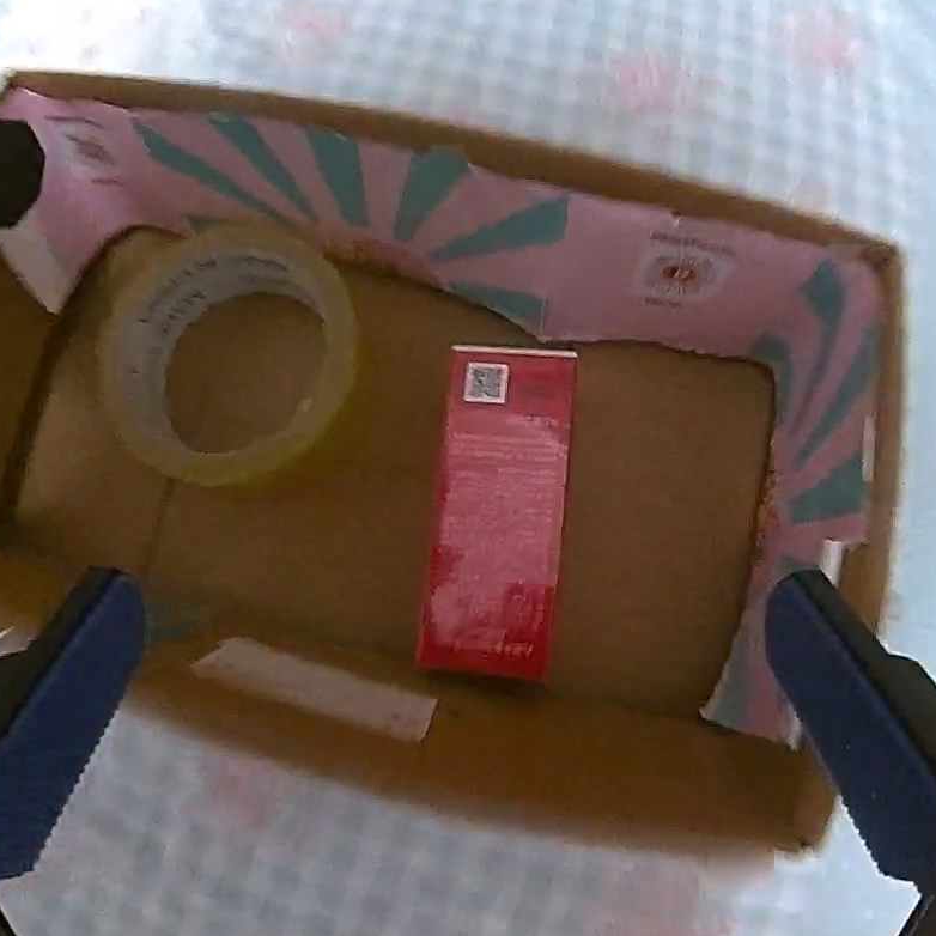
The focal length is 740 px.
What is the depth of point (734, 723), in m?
0.212
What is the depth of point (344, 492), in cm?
26.6
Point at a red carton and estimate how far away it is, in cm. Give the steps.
Position in the image: (499, 508)
Edge pixels: (480, 677), (517, 348)
Size in pixels = sqrt((517 - 480)^2 + (677 - 348)^2) = 331 px
Real size ≈ 11.0 cm
Depth = focal length * real size / size in pixels = 740 * 11.0 / 331 = 24.6 cm
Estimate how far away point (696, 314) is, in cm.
25.1
